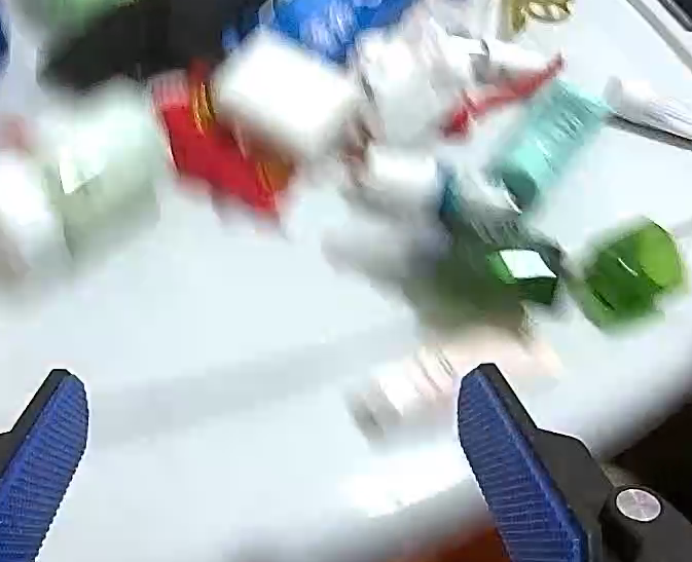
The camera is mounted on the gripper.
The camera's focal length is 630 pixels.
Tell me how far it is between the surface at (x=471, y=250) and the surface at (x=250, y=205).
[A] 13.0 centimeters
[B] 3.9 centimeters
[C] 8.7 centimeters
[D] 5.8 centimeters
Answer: C
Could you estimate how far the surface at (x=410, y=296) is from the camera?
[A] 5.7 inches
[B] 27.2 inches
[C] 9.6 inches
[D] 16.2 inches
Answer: C
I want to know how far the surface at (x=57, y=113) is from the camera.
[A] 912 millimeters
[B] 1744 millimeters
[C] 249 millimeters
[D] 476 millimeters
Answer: C
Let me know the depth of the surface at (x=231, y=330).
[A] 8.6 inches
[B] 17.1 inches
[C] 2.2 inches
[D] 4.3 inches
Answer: A
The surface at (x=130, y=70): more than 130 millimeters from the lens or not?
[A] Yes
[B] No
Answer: A
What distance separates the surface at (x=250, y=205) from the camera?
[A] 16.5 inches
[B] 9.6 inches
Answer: B
